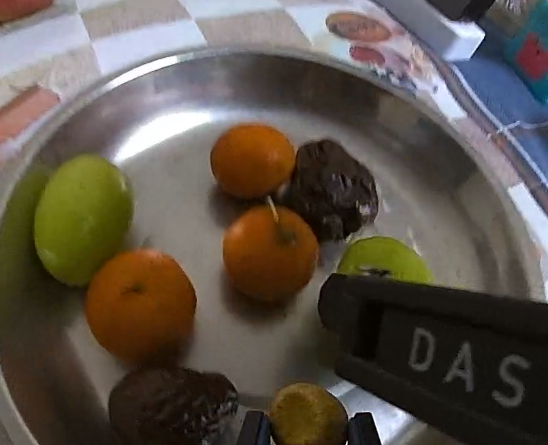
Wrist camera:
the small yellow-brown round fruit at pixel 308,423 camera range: 102 mm
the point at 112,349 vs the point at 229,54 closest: the point at 112,349
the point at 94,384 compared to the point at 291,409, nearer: the point at 291,409
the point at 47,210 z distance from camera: 136 mm
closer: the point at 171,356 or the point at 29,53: the point at 171,356
